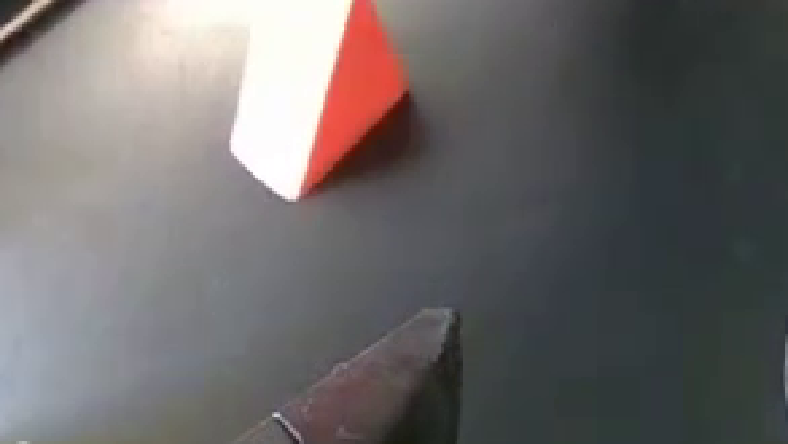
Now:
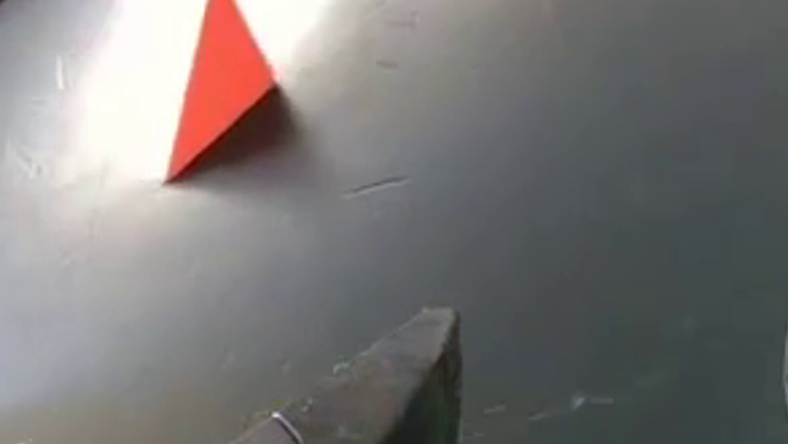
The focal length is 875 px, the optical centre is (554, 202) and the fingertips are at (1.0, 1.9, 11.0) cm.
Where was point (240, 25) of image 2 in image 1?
[379, 36]
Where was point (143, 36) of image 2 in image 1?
[279, 54]
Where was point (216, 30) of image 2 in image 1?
[355, 43]
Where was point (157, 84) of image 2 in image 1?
[295, 100]
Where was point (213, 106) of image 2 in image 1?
[349, 118]
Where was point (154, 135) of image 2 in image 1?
[291, 152]
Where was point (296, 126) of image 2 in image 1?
[426, 134]
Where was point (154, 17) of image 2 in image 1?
[292, 33]
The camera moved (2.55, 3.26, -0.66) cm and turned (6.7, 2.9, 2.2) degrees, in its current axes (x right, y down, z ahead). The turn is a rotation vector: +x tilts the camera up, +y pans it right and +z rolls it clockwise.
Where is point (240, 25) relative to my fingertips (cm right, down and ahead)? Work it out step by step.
Match in image 1: (379, 36)
Lens distortion: small
Corrected for the turn = (379, 36) rotated by (-6.7, -2.9, -2.2) degrees = (331, 146)
Disparity in y = 146 − 25 = 121 px
Pixels from centre = 146 − 202 = -56 px
Depth = (focal length × move down − pixels from centre × move ahead) ÷ disparity = (875 × 3.26 − (-56) × (-0.66)) ÷ 121 = (2852.5 − 36.96) ÷ 121 = 2815.54 ÷ 121 = 23.3 cm
Right of the camera = (x − centre x) × depth ÷ focal length = (240 − 554) × 23.3 ÷ 875 = -8.4 cm
Down from the camera = (y − centre y) × depth ÷ focal length = (25 − 202) × 23.3 ÷ 875 = -4.7 cm
From the fingertips = (right, down, depth) − fingertips = (-8.4, -4.7, 23.3) − (1.0, 1.9, 11.0) = (-9.4, -6.6, 12.3) cm
Between the fingers? no
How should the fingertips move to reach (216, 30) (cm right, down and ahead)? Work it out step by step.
Match in image 1: (355, 43)
Lens distortion: small
Corrected for the turn = (355, 43) rotated by (-6.7, -2.9, -2.2) degrees = (307, 154)
Disparity in y = 154 − 30 = 124 px
Pixels from centre = 154 − 202 = -48 px
Depth = (focal length × move down − pixels from centre × move ahead) ÷ disparity = (875 × 3.26 − (-48) × (-0.66)) ÷ 124 = (2852.5 − 31.68) ÷ 124 = 2820.82 ÷ 124 = 22.7 cm
Right of the camera = (x − centre x) × depth ÷ focal length = (216 − 554) × 22.7 ÷ 875 = -8.8 cm
Down from the camera = (y − centre y) × depth ÷ focal length = (30 − 202) × 22.7 ÷ 875 = -4.5 cm
From the fingertips = (right, down, depth) − fingertips = (-8.8, -4.5, 22.7) − (1.0, 1.9, 11.0) = (-9.8, -6.4, 11.7) cm
Between the fingers? no
